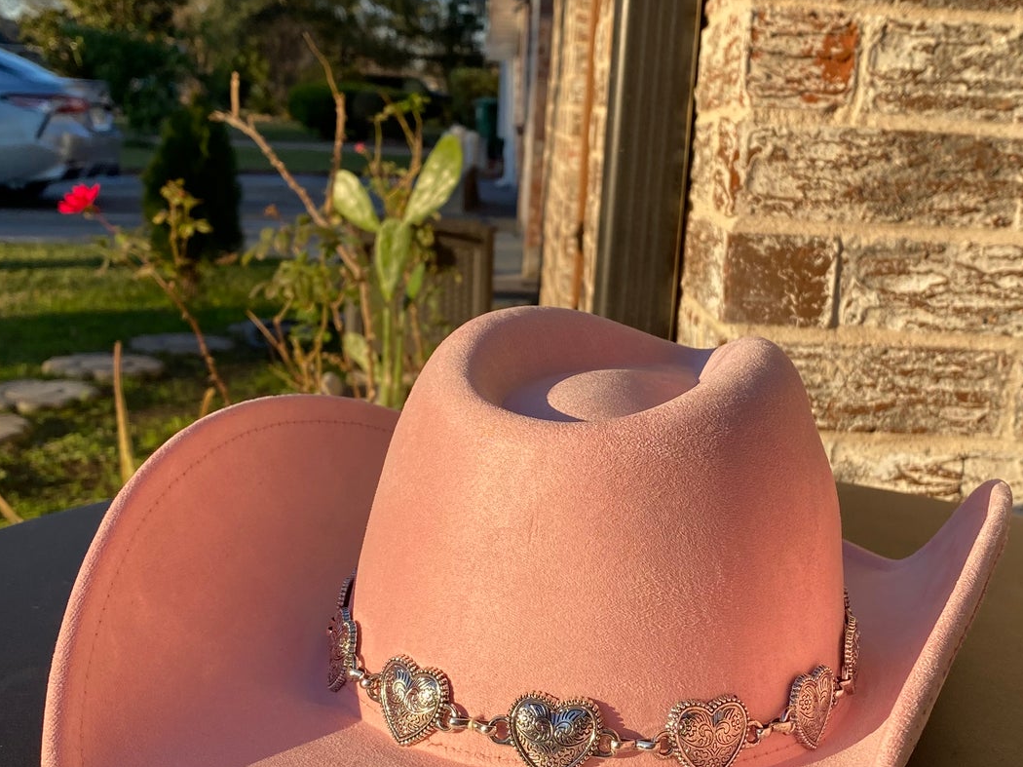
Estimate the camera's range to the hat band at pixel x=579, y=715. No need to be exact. Close to 0.52 m.
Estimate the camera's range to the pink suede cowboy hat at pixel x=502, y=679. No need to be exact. Close to 0.52 m.
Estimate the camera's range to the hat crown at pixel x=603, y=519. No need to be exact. Close to 0.52 m.
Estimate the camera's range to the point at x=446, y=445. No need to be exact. Close to 0.55 m.
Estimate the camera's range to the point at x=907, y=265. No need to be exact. Close to 1.02 m.
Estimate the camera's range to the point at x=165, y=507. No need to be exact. Close to 0.58 m.
